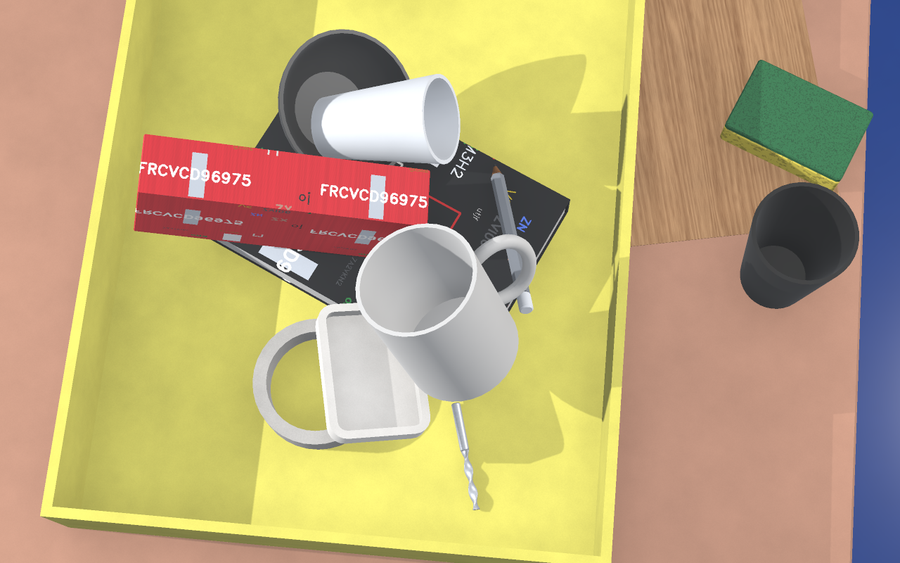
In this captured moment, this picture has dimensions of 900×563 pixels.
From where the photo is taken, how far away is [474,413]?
3.580 feet

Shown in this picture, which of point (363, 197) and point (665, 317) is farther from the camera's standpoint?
point (665, 317)

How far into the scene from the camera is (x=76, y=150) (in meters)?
1.16

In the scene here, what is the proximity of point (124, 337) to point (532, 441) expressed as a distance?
0.33 m

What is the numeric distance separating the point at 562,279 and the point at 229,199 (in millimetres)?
280

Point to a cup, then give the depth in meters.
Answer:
(390, 122), 1.034 meters

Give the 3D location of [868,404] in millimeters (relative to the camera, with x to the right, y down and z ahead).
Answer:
(528, 155, 1807)

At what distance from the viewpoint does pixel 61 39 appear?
1185mm

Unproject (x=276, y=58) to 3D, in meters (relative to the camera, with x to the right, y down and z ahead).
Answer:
(-0.142, -0.183, 1.174)

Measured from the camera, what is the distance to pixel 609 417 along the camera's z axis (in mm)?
1016

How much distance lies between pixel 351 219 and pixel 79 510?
27.9 cm

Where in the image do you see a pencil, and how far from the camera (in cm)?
(510,229), 106.8 cm

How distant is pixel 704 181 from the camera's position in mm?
1141

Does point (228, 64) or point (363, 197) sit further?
point (228, 64)

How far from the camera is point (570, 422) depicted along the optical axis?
108.8cm

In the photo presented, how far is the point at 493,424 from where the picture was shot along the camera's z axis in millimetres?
1089

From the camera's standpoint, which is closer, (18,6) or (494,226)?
(494,226)

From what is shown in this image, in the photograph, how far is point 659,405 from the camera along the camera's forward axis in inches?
43.04

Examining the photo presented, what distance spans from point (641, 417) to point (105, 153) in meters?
0.45
